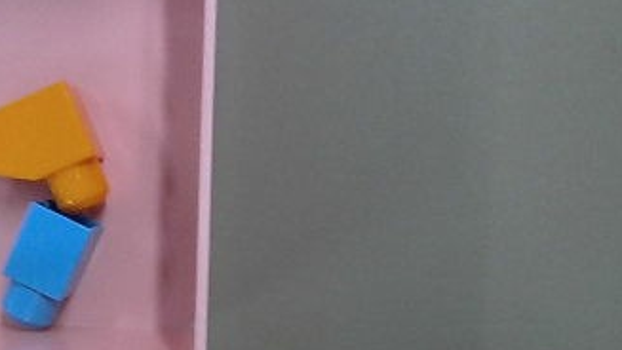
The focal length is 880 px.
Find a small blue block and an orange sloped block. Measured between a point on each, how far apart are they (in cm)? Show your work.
Small blue block: pixel (54, 246), depth: about 41.4 cm
Orange sloped block: pixel (37, 137), depth: about 41.3 cm
Gap across the image: about 5.1 cm
Depth gap = 41.4 - 41.3 = 0.1 cm
Total distance = sqrt(gap across the image^2 + depth gap^2) = sqrt(5.1^2 + 0.1^2) = 5.1 cm
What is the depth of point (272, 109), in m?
0.435
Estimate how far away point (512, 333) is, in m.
0.431
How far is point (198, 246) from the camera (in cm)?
34.1
